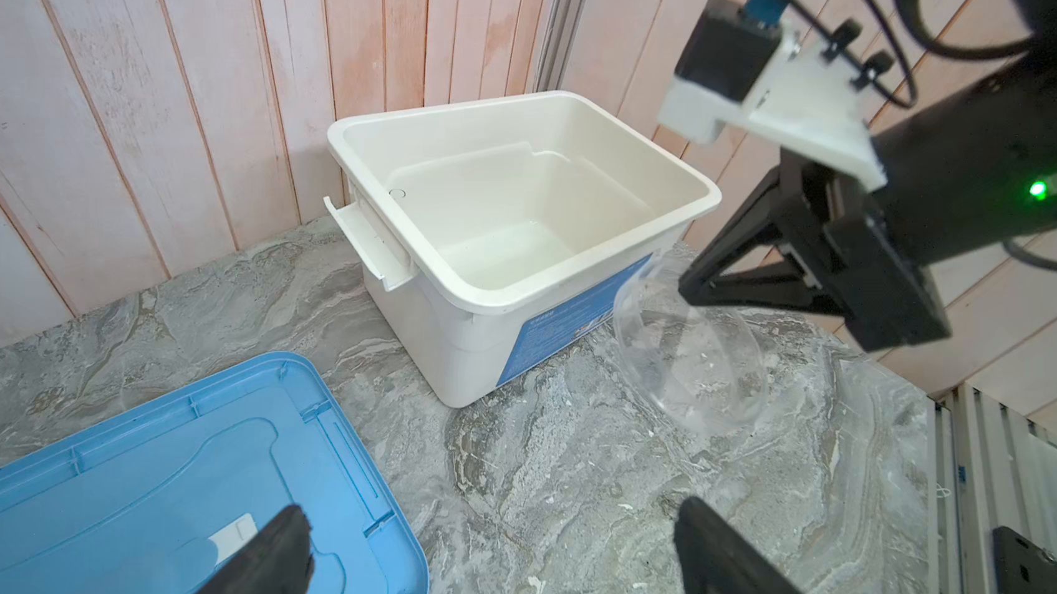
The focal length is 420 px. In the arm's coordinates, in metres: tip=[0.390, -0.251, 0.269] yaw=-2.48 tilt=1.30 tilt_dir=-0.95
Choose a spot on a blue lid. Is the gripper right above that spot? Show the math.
Blue lid: at (61, 551)
Going straight down, the gripper lands: below the image
Offset right in the image ≈ -0.242 m
Offset up in the image ≈ 0.059 m
Image right, in the arm's axes = (cos(yaw), sin(yaw)) = (cos(-2.48), sin(-2.48)) = (-0.789, -0.614)
Image up, in the arm's axes = (-sin(yaw), cos(yaw)) = (0.614, -0.789)
Move = offset right · image right + offset up · image up = -0.242 · (-0.789, -0.614) + 0.059 · (0.614, -0.789) = (0.227, 0.102) m
New position = tip + move = (0.390, -0.251) + (0.227, 0.102) = (0.617, -0.149) m
Distance to move = √(0.227² + 0.102²) = 0.249 m
Lined up (within 0.02 m)? 0.249 ≥ 0.02, so no
